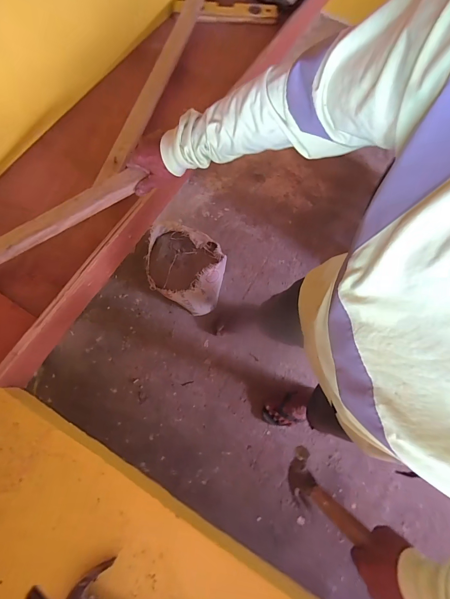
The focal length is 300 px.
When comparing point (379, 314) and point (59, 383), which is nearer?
point (379, 314)

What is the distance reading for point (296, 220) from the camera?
1.418 metres

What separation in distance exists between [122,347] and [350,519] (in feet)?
3.263

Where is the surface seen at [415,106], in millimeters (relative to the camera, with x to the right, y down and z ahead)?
(133, -136, 206)

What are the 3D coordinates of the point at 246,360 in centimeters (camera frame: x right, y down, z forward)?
(8.7, 25.2, 128.8)

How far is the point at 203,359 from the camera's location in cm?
126.9

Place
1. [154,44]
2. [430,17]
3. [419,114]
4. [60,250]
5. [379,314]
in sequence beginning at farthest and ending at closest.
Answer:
[154,44], [60,250], [379,314], [419,114], [430,17]

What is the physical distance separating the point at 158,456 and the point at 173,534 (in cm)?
73.6

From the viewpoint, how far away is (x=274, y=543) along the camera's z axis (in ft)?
3.606

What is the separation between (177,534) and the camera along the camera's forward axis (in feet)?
1.577

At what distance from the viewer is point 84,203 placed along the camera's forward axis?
522 millimetres

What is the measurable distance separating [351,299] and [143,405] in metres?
1.084

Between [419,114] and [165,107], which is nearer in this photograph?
[419,114]

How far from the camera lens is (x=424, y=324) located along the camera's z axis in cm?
25.2

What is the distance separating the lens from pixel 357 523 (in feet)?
1.600

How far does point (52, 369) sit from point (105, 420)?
0.975ft

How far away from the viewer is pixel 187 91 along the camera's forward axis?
760mm

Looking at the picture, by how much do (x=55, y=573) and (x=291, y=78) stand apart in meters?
0.736

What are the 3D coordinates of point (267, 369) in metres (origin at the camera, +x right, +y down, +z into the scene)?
(0.173, 0.288, 1.278)

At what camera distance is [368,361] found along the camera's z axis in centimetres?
31.5

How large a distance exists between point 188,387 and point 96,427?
1.248ft

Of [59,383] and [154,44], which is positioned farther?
[59,383]

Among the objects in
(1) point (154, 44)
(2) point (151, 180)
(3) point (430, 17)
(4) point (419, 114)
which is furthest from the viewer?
(1) point (154, 44)
